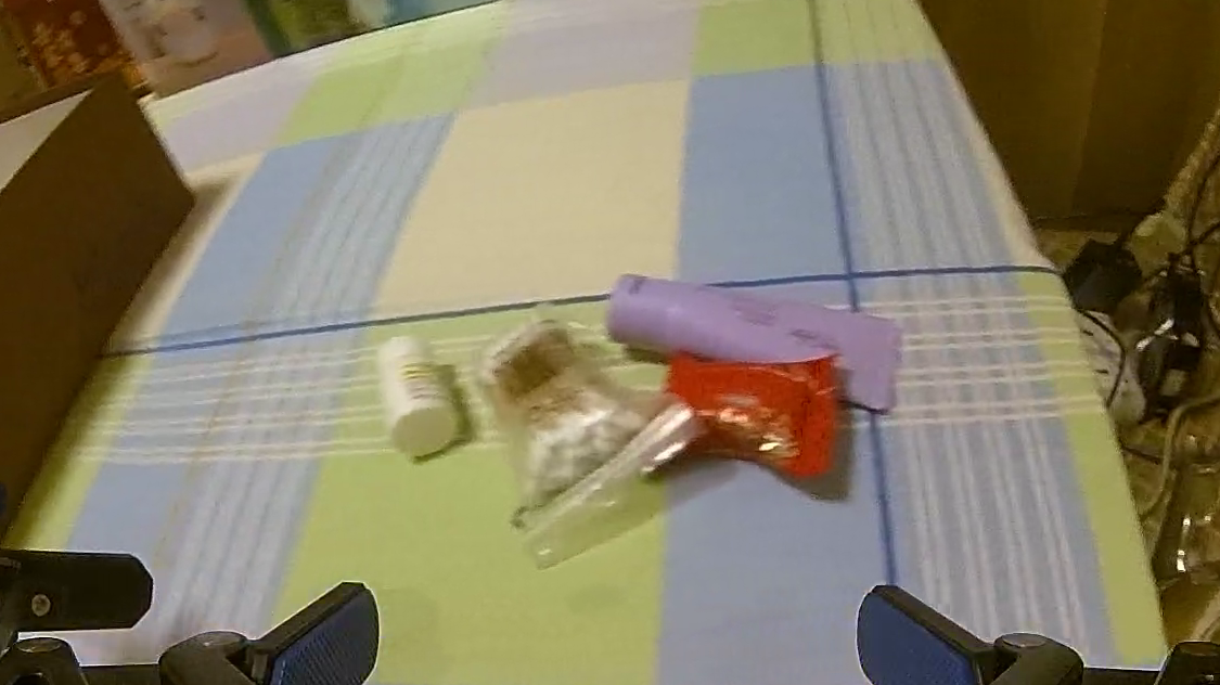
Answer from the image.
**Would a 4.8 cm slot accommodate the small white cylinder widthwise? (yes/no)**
yes

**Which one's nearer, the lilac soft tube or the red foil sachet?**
red foil sachet

